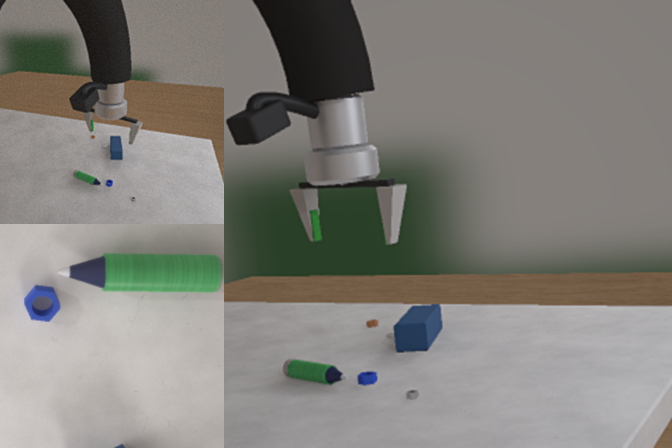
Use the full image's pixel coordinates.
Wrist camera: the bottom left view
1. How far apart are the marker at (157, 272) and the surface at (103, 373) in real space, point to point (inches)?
Approx. 2.7 in.
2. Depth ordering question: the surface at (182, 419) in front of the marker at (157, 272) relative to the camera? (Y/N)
N.
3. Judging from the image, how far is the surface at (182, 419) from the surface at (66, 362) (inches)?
Approx. 3.1 in.
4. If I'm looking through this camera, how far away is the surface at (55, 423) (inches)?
Approx. 11.0 in.
